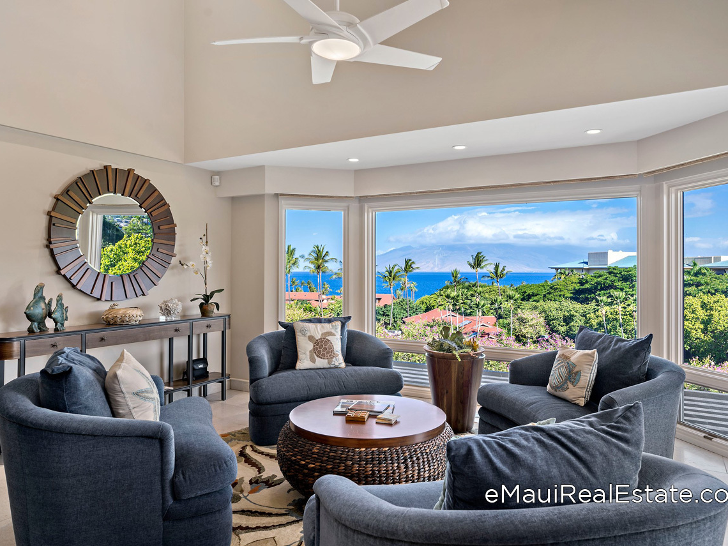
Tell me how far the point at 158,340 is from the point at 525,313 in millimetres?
3577

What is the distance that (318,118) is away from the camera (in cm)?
420

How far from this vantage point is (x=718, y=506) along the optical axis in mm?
1062

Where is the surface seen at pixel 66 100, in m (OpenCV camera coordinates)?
(-2.40, -1.39, 3.95)

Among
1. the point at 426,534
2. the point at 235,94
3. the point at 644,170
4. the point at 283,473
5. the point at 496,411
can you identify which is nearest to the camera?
the point at 426,534

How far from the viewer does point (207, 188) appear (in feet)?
17.2

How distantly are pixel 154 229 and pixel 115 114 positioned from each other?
107 cm

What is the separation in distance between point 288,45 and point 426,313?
114 inches

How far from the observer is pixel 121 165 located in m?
4.42

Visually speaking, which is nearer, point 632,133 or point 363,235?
point 632,133

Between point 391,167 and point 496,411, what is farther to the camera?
point 391,167

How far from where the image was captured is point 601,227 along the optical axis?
430cm

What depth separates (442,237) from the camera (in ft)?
16.4

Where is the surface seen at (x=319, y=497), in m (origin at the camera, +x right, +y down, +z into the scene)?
(-0.12, 0.62, 1.31)

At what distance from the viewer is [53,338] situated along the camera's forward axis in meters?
3.55

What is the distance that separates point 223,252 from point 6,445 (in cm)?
353

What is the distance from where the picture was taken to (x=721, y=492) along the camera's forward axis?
1097 millimetres

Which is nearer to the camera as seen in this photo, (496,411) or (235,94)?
(496,411)

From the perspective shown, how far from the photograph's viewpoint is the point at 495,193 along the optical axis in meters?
4.68

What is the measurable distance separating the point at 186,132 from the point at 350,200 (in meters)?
1.82

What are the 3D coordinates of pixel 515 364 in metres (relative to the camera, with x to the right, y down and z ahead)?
(1.15, 0.70, 3.58)

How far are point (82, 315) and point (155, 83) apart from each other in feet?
7.46

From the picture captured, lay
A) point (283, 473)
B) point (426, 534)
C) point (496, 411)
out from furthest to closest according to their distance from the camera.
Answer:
point (496, 411)
point (283, 473)
point (426, 534)
